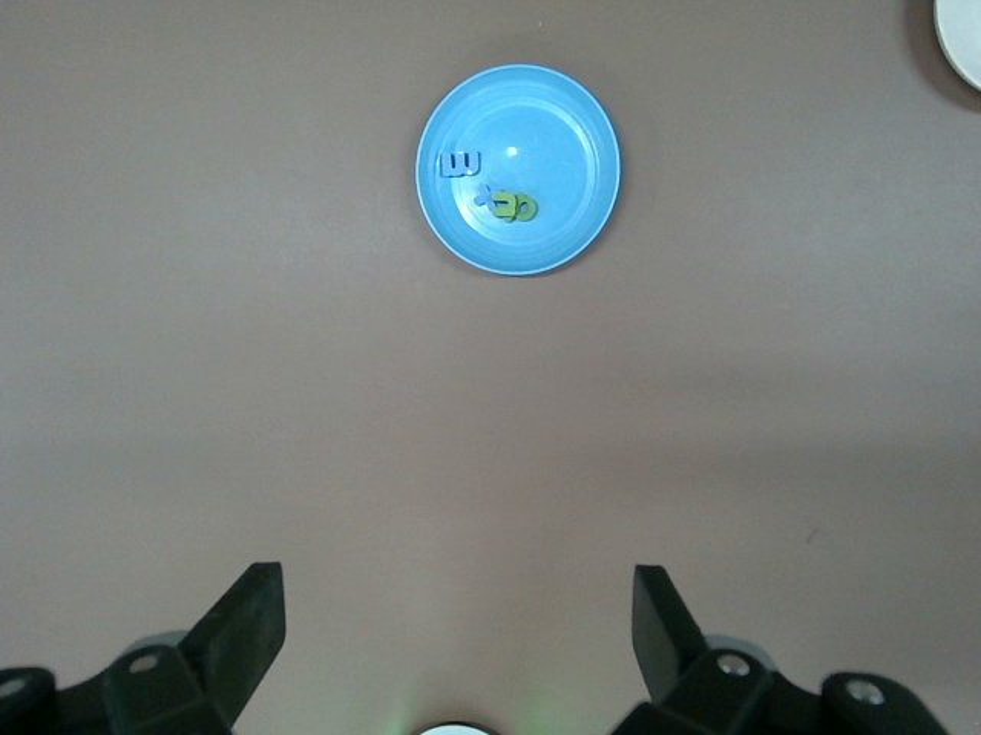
Looking at the picture, what's the actual width of the blue plate at [518, 152] (m)?
0.198

How far away does the blue plate at [518, 152] sit from the point where this was shot (m)?
0.594

